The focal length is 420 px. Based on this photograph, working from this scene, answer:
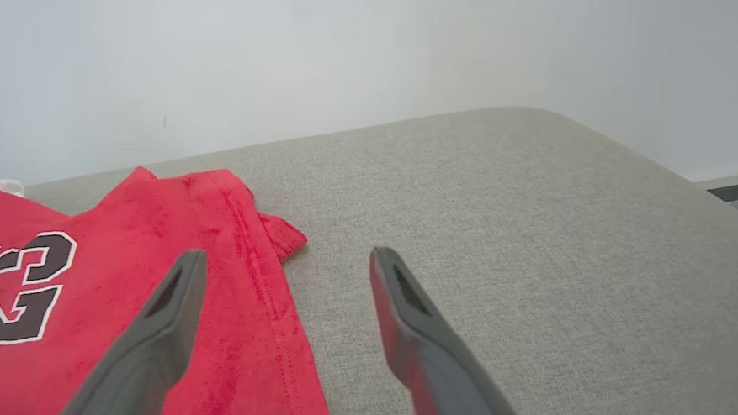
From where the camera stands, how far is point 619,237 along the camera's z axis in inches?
11.53

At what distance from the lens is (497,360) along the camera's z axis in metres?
0.213

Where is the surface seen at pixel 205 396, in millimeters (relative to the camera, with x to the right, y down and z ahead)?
(-74, 87, 179)

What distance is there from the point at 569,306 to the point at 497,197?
0.109m

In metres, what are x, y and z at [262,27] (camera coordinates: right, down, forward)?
(-0.150, -0.256, 0.573)

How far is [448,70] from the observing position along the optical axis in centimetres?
66.4

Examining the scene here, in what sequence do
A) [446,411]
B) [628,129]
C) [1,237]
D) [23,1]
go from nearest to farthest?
1. [446,411]
2. [1,237]
3. [23,1]
4. [628,129]

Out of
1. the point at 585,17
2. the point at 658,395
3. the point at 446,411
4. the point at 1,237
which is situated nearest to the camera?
the point at 446,411

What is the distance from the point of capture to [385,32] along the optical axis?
61.5 centimetres

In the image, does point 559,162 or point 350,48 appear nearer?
point 559,162

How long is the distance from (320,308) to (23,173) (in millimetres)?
641

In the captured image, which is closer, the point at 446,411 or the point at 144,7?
the point at 446,411

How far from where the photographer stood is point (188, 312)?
0.284ft

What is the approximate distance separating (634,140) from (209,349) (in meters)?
0.828

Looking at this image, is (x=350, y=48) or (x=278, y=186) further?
(x=350, y=48)

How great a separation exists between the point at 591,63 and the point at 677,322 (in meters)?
0.588

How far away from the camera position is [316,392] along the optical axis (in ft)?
0.638

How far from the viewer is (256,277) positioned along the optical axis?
0.783 ft

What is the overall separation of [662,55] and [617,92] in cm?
8.4

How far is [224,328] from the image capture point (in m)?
0.208

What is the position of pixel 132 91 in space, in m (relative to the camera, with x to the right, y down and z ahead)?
(-0.349, -0.173, 0.570)

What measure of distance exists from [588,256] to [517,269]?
4.7cm

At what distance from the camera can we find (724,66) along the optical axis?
76.5cm
